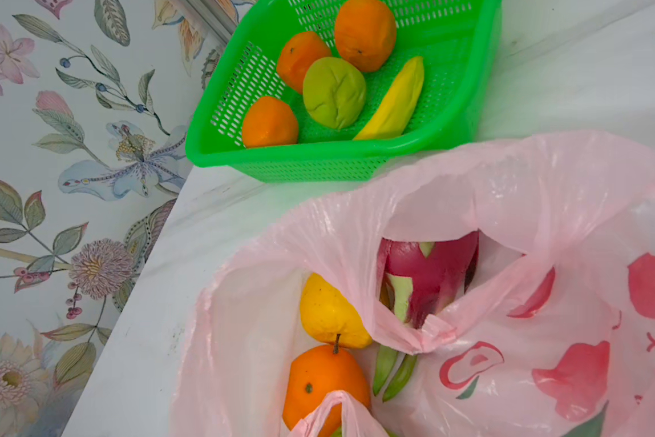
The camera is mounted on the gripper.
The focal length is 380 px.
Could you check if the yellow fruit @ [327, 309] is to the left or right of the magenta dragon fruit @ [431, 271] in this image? left
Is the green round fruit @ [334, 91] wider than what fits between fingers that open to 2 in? yes
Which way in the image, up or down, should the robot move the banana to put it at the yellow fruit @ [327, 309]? down
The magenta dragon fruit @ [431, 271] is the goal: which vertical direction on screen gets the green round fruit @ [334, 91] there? down
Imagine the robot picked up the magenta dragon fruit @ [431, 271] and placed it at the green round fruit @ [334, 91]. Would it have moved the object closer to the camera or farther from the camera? farther
